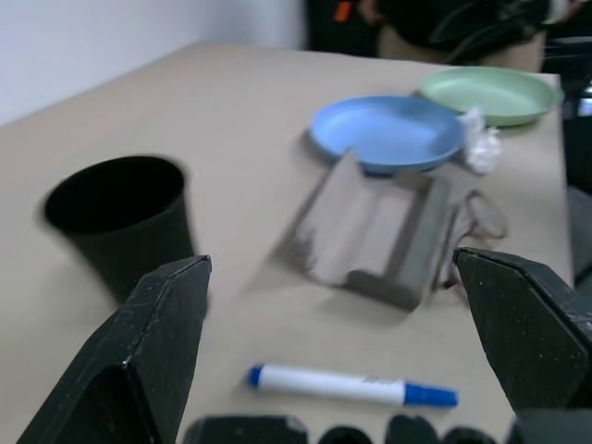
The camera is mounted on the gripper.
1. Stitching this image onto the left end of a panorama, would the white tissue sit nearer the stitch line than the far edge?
yes
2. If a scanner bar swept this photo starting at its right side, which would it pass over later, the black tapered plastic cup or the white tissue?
the black tapered plastic cup
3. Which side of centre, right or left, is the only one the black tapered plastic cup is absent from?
right
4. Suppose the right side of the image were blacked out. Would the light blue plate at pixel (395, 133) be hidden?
yes
